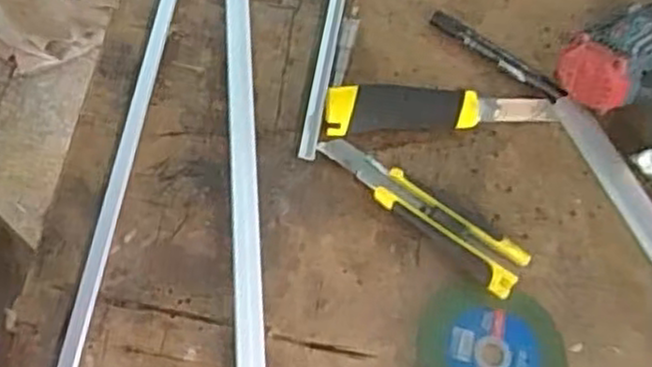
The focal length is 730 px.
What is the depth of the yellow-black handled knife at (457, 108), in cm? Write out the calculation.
Edge pixels: (323, 112), (564, 100)
Real size parallel to the image plane ≈ 19.4 cm
Apparent size = √((564 − 323)² + (112 − 100)²) = 241 px
Distance from the camera = focal length × real size ÷ apparent size = 730 × 19.4 ÷ 241 = 58.8 cm
